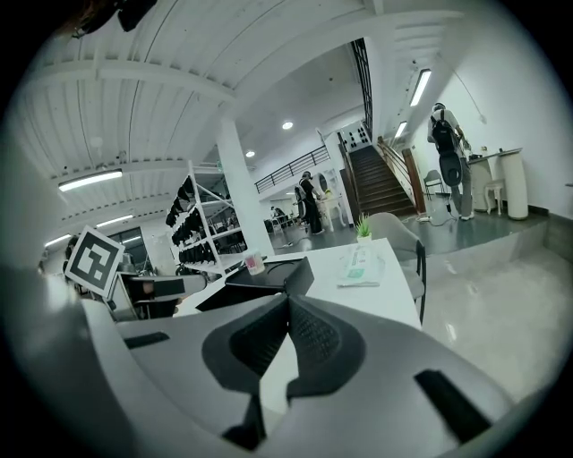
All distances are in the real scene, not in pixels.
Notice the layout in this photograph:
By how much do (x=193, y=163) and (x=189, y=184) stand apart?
1.68m

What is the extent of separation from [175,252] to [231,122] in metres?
4.96

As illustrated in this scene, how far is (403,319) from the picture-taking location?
0.521 feet

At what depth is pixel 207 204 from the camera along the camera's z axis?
1498 millimetres

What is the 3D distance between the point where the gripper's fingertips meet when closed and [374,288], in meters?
0.27

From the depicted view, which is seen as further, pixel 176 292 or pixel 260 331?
pixel 176 292

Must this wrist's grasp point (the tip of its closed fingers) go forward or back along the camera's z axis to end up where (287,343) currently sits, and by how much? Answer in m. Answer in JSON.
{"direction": "forward", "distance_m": 0.095}

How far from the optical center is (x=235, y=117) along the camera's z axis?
161.7 centimetres

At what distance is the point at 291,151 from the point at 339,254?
639.4 cm

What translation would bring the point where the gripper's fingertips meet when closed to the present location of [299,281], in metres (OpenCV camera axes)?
(0.033, 0.080, 0.223)

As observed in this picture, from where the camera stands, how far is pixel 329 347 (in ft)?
0.18

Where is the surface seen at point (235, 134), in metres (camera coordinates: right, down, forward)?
(-0.803, -1.422, 1.719)

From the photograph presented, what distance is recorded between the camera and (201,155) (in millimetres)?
2282

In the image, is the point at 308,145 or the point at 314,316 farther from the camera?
the point at 308,145

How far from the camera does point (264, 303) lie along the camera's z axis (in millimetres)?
85

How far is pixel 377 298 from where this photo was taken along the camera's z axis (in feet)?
0.77

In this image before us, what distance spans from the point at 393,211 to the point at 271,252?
289.6 centimetres

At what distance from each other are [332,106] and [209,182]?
5435 millimetres

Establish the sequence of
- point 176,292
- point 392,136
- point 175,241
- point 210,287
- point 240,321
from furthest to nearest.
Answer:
1. point 392,136
2. point 175,241
3. point 210,287
4. point 176,292
5. point 240,321

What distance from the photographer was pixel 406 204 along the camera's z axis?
2.58m

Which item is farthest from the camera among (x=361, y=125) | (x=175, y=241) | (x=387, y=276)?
(x=361, y=125)

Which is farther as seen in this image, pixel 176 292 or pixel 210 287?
pixel 210 287

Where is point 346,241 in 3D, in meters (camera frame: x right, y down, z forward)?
(0.975, 0.221, 2.185)

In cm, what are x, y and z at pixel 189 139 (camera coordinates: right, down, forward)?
(-187.4, -167.1, 192.3)

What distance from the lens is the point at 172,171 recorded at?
2414 millimetres

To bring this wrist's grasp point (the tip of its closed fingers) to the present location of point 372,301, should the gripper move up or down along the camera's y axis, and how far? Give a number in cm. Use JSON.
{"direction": "down", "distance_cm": 9.5}

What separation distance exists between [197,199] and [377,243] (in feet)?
5.70
